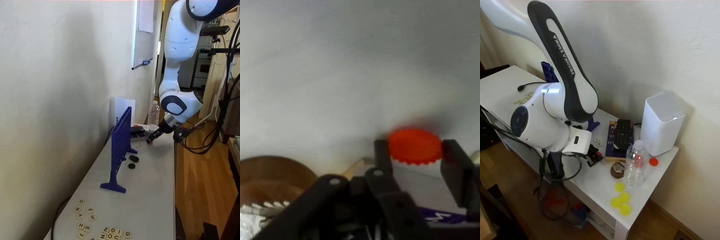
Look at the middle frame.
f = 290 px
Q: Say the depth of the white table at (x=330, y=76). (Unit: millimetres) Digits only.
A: 132
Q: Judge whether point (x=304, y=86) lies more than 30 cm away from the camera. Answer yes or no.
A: no
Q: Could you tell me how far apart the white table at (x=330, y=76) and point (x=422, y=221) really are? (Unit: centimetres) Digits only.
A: 7.3
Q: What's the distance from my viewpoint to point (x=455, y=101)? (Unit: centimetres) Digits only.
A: 15.1
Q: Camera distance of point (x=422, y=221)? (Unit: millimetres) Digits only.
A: 89
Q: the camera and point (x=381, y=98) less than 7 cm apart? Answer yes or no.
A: no
